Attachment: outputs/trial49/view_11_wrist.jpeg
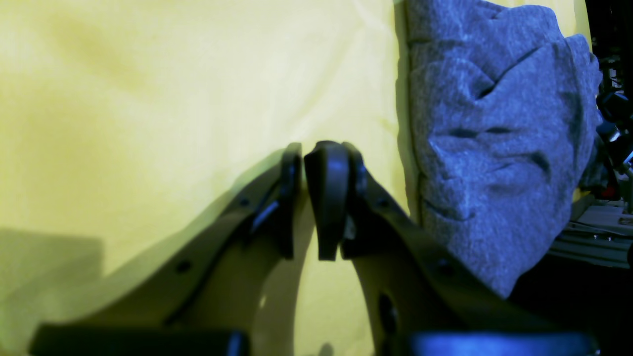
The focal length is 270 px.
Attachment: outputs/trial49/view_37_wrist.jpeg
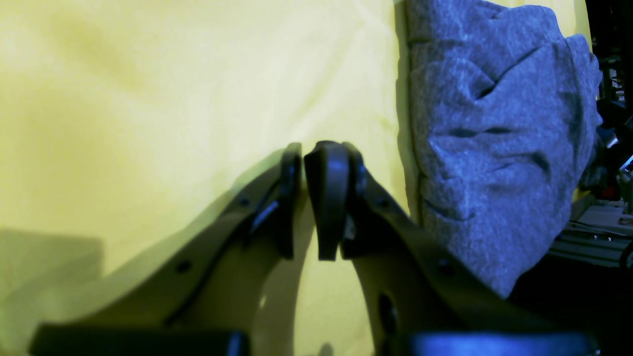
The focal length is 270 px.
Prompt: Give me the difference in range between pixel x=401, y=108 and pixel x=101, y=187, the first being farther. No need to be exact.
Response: 3in

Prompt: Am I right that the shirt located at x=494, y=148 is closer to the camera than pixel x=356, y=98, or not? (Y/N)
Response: N

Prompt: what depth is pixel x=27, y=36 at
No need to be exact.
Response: 3in

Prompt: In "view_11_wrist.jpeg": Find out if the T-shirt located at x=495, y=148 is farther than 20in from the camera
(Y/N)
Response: N

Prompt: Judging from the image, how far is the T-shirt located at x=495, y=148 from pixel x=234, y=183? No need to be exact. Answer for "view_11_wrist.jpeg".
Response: 7in

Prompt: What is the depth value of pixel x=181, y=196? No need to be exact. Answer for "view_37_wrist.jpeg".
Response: 4in

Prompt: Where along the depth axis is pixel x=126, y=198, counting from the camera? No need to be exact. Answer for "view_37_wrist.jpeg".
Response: 4in

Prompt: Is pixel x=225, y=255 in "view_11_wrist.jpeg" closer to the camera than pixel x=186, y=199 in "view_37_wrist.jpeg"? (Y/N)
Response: Y

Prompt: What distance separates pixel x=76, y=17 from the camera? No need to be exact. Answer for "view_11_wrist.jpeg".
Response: 3in

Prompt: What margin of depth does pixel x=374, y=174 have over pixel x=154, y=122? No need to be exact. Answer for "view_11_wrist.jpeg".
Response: 2in

